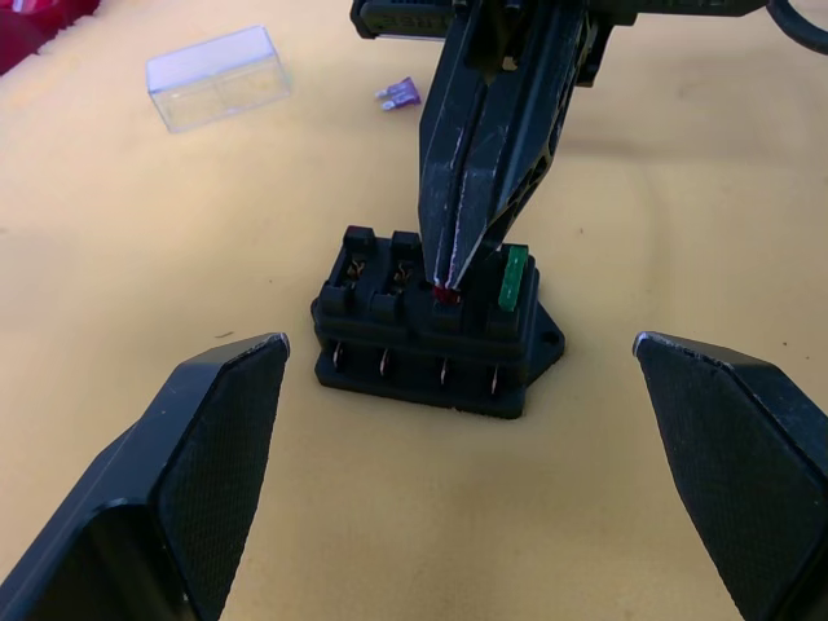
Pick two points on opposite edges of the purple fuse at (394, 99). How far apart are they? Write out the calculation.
Physical span ≈ 2.1 cm
Edge pixels: (380, 106), (417, 88)
Span in the image = √((417 − 380)² + (106 − 88)²) = 41 px
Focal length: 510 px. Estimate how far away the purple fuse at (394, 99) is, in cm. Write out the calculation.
Distance from the camera = focal length × physical span ÷ span in the image = 510 × 2.1 ÷ 41 = 26.1 cm
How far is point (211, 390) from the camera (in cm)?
7.0
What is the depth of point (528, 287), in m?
0.151
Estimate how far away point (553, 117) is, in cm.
12.0
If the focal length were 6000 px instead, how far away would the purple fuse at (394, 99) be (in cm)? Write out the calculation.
Distance from the camera = focal length × physical span ÷ span in the image = 6000 × 2.1 ÷ 41 = 307.3 cm
